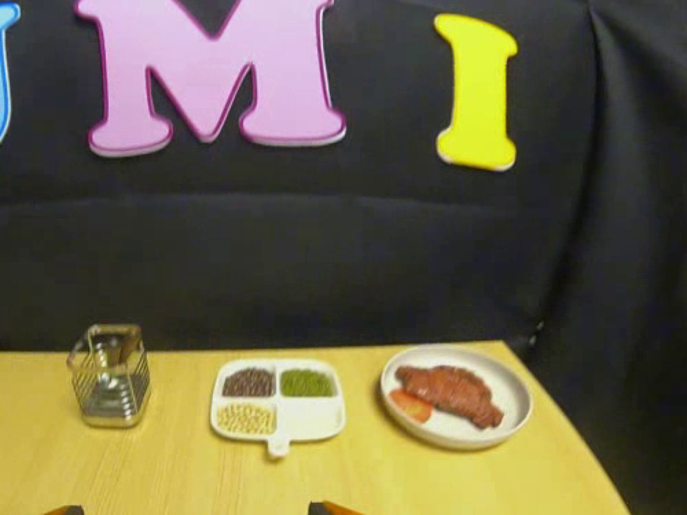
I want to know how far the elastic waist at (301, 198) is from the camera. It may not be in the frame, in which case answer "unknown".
unknown
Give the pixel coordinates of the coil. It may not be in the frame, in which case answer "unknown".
unknown
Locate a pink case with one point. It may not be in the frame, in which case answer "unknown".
unknown
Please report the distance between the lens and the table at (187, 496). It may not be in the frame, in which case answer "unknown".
Maybe 35.6 cm.
